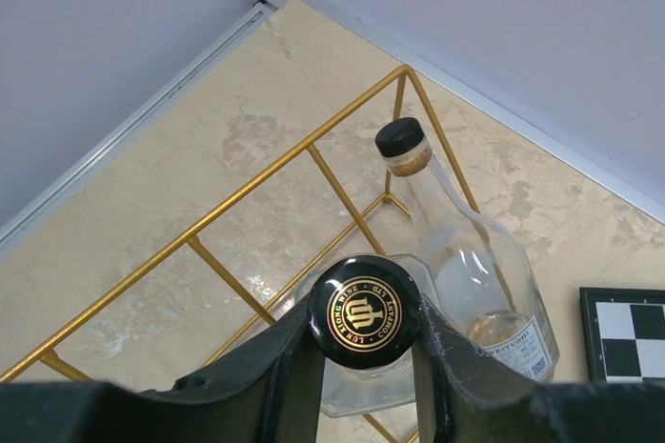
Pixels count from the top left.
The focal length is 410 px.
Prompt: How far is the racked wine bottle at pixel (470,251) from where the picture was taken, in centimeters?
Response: 27.6 cm or so.

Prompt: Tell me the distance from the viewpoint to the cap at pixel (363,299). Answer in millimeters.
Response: 115 mm from the camera.

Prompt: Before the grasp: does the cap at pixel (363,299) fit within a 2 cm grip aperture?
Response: no

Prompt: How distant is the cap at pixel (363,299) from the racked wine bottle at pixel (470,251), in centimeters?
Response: They're about 17.2 cm apart.

